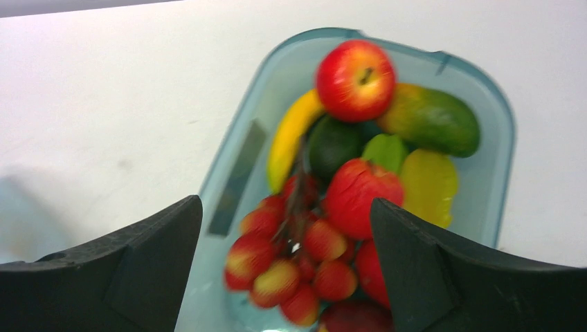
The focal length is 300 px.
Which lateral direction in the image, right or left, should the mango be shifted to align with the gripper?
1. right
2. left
2.
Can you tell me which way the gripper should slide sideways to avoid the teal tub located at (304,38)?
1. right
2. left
2.
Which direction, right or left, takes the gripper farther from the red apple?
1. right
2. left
2.
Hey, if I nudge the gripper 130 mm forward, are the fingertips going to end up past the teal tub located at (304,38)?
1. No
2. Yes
1.
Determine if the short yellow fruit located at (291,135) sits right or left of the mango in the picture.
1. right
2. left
2.
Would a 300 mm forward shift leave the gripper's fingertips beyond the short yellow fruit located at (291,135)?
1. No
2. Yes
2.
